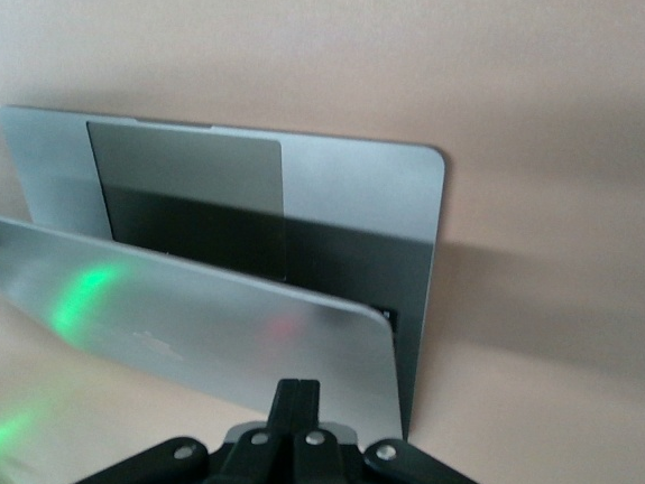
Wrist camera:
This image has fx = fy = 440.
**Question:** How far back from the lens is the spot at pixel column 453, row 199? [inches]
**Answer:** 8.4 inches

**Question:** What is the distance between the camera and the spot at pixel column 195, row 430? [inches]
**Answer:** 15.3 inches

**Question:** At what distance from the camera does the trackpad appear? [inches]
Write missing for anything that's not in the picture.
**Answer:** 10.3 inches

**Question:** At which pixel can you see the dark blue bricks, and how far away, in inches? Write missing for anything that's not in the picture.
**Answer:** missing

